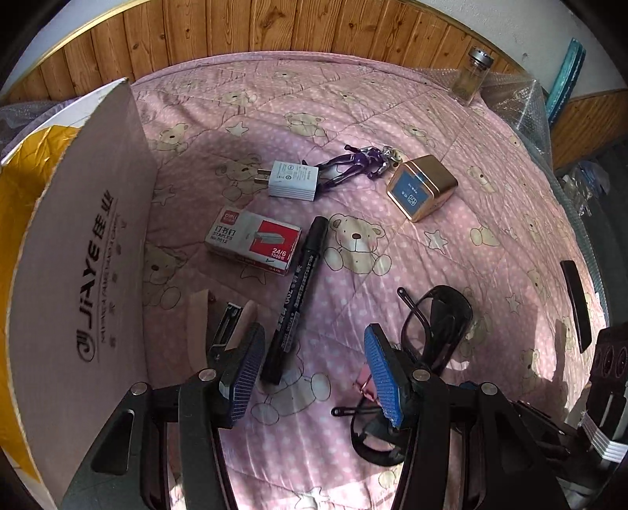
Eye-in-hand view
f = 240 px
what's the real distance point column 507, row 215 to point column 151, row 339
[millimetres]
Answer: Close to 448 millimetres.
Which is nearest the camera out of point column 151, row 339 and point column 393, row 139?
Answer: Point column 151, row 339 sits closer.
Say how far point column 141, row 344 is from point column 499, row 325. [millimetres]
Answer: Close to 328 millimetres.
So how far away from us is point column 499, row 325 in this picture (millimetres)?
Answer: Depth: 193 millimetres.
